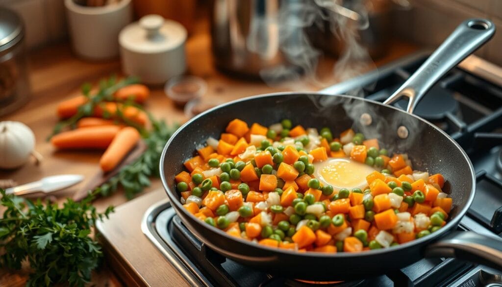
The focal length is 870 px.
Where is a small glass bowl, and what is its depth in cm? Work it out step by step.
Position in the image: (185, 89)
Opposite edges: (164, 91), (207, 86)
Size in the image = √((207 - 164)² + (91 - 86)²) = 43 px
True size ≈ 6.8 cm
Distance = focal length · true size / size in the image = 870 · 6.8 / 43 = 137.6 cm
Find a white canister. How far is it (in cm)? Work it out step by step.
Position in the image: (153, 49)
Opposite edges: (120, 45), (184, 53)
Size in the image = √((184 - 120)² + (53 - 45)²) = 64 px
True size ≈ 10.2 cm
Distance = focal length · true size / size in the image = 870 · 10.2 / 64 = 138.7 cm
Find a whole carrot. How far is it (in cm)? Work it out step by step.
Position in the image: (86, 138)
Opposite edges: (50, 142), (118, 132)
Size in the image = √((118 - 50)² + (142 - 132)²) = 69 px
True size ≈ 9.8 cm
Distance = focal length · true size / size in the image = 870 · 9.8 / 69 = 123.6 cm
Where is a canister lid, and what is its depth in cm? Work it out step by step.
Position in the image: (152, 35)
Opposite edges: (118, 38), (186, 33)
Size in the image = √((186 - 118)² + (38 - 33)²) = 68 px
True size ≈ 10.7 cm
Distance = focal length · true size / size in the image = 870 · 10.7 / 68 = 136.9 cm
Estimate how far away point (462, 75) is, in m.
1.284
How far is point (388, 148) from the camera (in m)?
1.117
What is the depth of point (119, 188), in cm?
119.5
